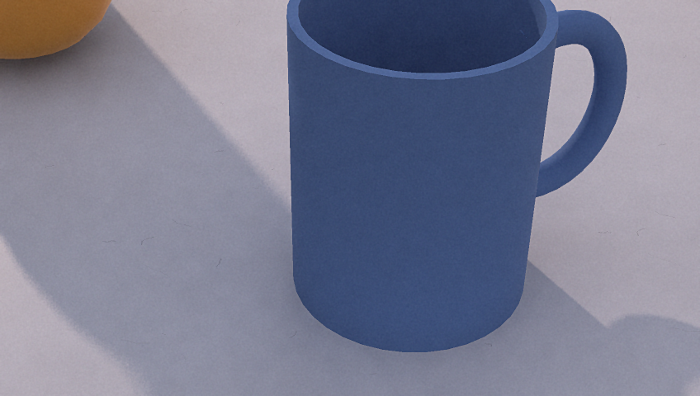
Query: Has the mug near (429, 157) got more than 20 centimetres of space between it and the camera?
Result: Yes.
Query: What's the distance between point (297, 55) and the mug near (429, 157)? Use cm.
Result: Around 4.3 centimetres.
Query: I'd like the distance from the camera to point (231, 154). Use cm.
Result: Around 40.4 centimetres.
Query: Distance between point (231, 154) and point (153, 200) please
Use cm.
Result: Around 3.7 centimetres.
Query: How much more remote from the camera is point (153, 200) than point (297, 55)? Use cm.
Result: Around 9.1 centimetres.
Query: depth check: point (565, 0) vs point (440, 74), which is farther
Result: Point (565, 0).
